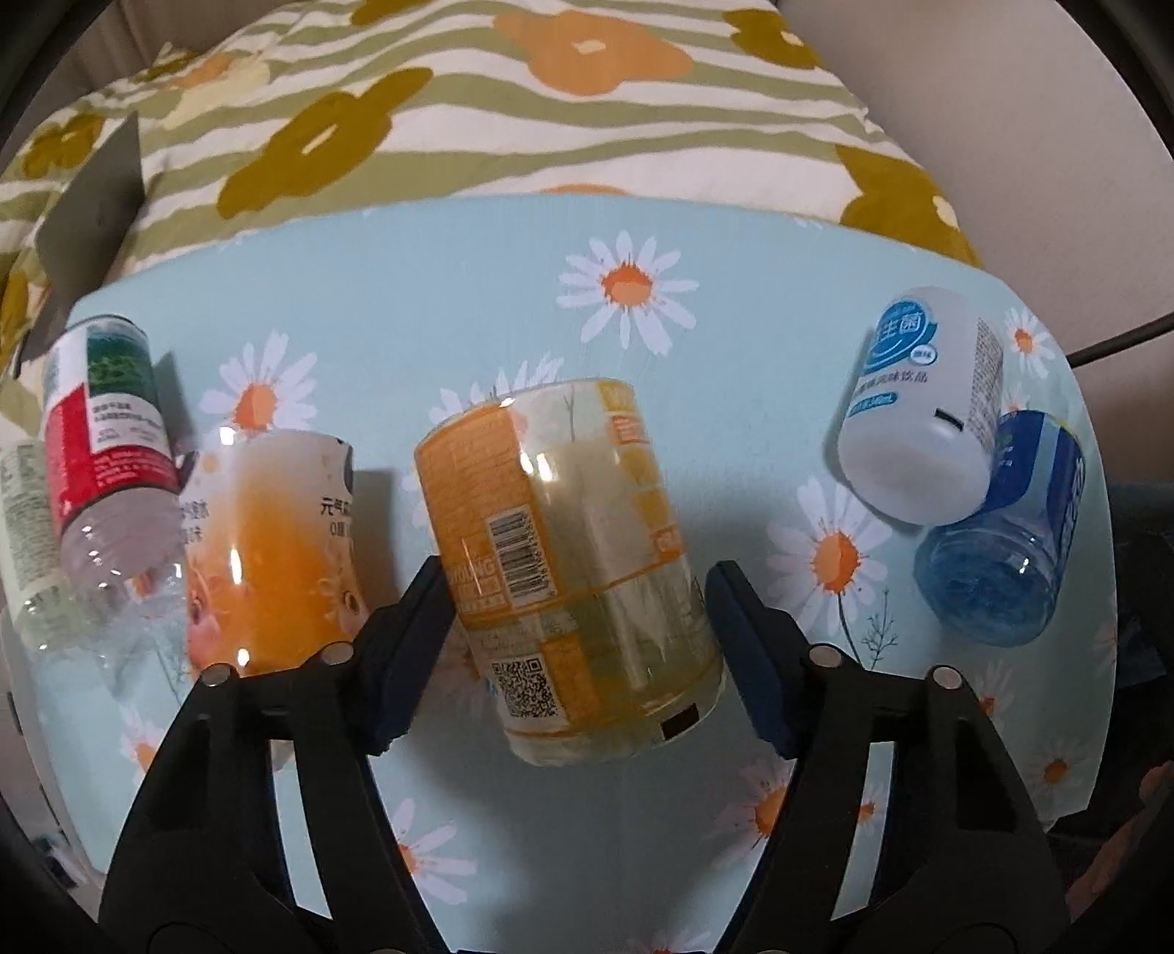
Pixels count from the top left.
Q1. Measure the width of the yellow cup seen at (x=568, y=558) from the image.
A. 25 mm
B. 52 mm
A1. B.

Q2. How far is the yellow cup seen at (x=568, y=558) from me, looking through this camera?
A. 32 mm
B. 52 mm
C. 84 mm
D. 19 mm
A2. C.

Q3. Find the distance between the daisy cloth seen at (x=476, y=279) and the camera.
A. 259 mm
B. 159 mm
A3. B.

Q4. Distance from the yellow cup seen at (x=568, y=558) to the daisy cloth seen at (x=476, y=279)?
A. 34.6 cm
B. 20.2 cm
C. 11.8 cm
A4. C.

